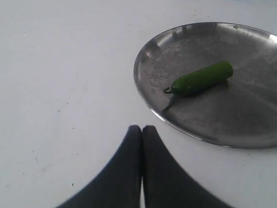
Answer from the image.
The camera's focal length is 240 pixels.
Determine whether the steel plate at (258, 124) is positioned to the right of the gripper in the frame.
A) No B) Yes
B) Yes

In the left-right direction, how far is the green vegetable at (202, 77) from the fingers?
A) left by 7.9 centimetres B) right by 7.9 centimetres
B) right by 7.9 centimetres

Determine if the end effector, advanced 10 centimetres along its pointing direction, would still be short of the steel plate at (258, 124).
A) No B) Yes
B) Yes

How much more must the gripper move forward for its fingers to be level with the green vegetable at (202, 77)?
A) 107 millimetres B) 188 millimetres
B) 188 millimetres

